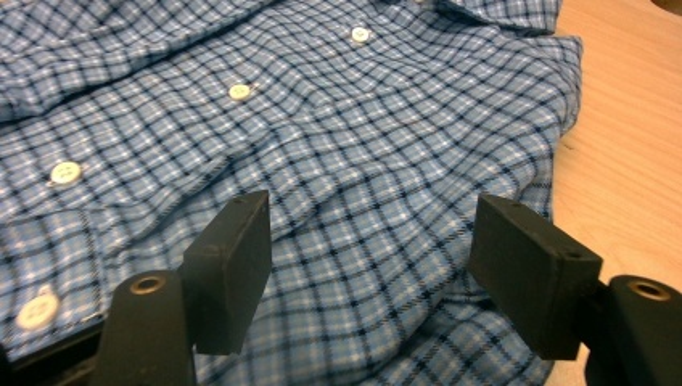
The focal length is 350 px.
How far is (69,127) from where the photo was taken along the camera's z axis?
0.158 meters

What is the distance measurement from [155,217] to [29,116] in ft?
0.311

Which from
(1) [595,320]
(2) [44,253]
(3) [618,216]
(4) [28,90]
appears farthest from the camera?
(4) [28,90]

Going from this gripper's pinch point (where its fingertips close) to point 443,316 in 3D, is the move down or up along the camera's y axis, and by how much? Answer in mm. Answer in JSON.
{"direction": "down", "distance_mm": 34}

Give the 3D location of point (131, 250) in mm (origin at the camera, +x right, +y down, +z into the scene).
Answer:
(-75, 21, 124)

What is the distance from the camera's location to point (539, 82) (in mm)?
145

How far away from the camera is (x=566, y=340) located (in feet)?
0.218

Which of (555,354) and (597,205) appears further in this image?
(597,205)

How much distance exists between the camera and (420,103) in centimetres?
16.4

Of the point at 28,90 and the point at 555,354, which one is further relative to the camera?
the point at 28,90

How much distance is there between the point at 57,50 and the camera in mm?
182

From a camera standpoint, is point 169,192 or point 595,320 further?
point 169,192

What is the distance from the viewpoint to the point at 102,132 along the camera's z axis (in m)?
0.156

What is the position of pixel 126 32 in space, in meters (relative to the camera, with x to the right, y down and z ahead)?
(-0.124, -0.092, 0.201)

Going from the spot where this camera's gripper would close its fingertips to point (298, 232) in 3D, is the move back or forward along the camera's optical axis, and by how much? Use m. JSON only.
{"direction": "forward", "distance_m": 0.019}

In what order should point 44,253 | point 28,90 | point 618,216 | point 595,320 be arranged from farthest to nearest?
point 28,90, point 618,216, point 44,253, point 595,320

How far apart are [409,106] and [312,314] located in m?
0.103

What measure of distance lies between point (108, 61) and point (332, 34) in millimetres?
120

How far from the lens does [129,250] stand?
0.408 feet

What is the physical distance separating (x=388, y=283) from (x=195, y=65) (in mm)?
155

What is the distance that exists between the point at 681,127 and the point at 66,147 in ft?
0.971

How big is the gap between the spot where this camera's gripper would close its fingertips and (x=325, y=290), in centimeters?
3.1

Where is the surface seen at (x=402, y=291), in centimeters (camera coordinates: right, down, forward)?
(2.0, 3.2, 11.4)

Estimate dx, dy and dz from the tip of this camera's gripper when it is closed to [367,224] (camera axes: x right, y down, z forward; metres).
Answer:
(0.002, 0.006, 0.023)

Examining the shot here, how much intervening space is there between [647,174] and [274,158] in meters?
0.169

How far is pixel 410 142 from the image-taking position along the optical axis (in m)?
0.152

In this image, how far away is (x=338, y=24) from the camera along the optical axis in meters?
0.215
